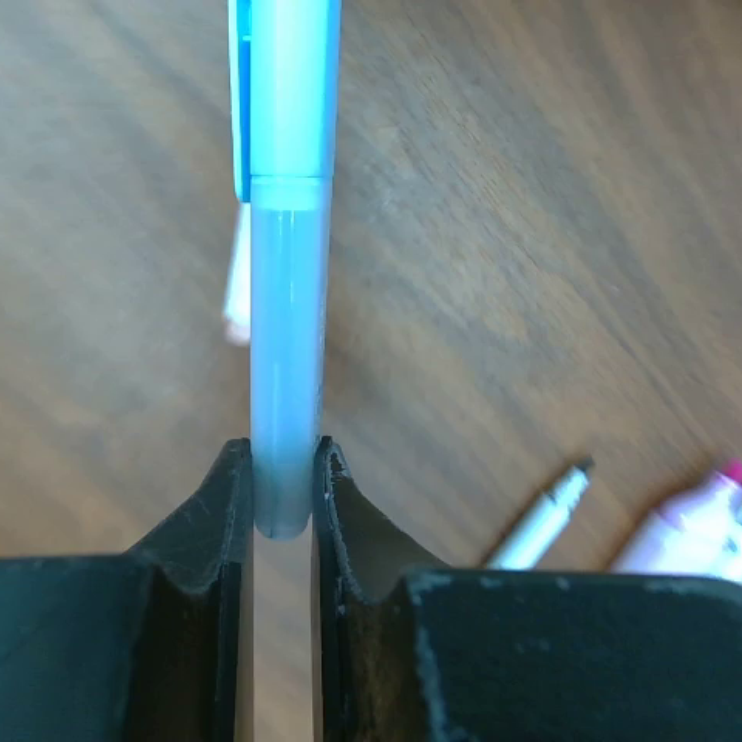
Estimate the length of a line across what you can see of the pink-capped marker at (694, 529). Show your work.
True size ≈ 2.1 cm
Opposite edges: (662, 506), (722, 549)
Size in pixels = √((722 − 662)² + (549 − 506)²) = 74 px
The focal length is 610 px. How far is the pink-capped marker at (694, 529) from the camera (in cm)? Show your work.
Distance from the camera = focal length × true size / size in pixels = 610 × 2.1 / 74 = 17.3 cm
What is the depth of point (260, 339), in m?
0.124
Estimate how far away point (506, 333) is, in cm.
17.4
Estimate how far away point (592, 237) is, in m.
0.166
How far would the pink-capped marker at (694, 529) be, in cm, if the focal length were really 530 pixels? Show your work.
Distance from the camera = focal length × true size / size in pixels = 530 × 2.1 / 74 = 15.0 cm
